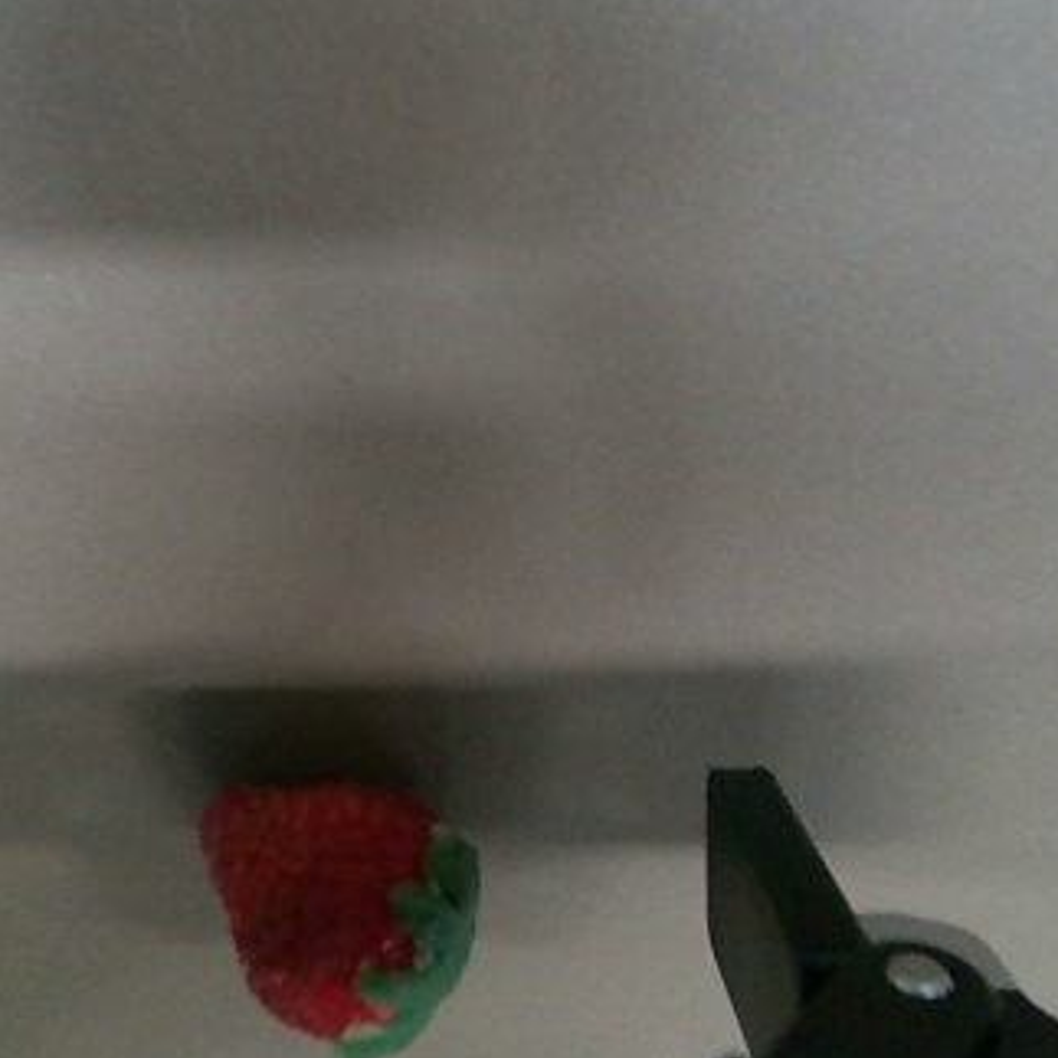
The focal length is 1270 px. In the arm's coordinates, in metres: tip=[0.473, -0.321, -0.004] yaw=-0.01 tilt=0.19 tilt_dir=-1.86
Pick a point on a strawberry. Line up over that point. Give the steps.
Strawberry: pixel (342, 886)
Where the gripper would land: (337, 803)
Offset right in the picture ≈ 0.002 m
Offset up in the picture ≈ -0.003 m
Picture right, in the arm's axes = (cos(yaw), sin(yaw)) = (cos(-0.01), sin(-0.01)) = (1.000, -0.010)
Picture up, in the arm's axes = (-sin(yaw), cos(yaw)) = (0.010, 1.000)
Move = offset right × picture right + offset up × picture up = 0.002 × (1.000, -0.010) + (-0.003) × (0.010, 1.000) = (0.002, -0.003) m
Goal = tip + move = (0.473, -0.321) + (0.002, -0.003) = (0.475, -0.324) m
Length of the move = √(0.002² + (-0.003)²) = 0.004 m
Lined up before the move (within 0.02 m)? 0.004 < 0.02, so yes
